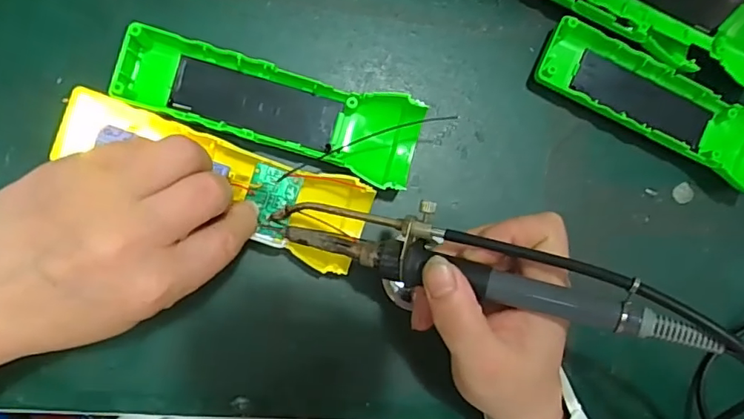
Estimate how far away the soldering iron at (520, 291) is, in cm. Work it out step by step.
Edges: (288, 239), (703, 331)
Real size across the line of sight ~ 19.7 cm
Size in pixels = sqrt((703 - 288)**2 + (331 - 239)**2) = 425 px
Focal length ~ 530 px
Depth = focal length * real size / size in pixels = 530 * 19.7 / 425 = 24.6 cm
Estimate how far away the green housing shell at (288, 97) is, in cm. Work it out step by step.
Edges: (115, 63), (415, 148)
Real size across the line of sight ~ 17.3 cm
Size in pixels = sqrt((415 - 115)**2 + (148 - 63)**2) = 312 px
Depth = focal length * real size / size in pixels = 530 * 17.3 / 312 = 29.4 cm
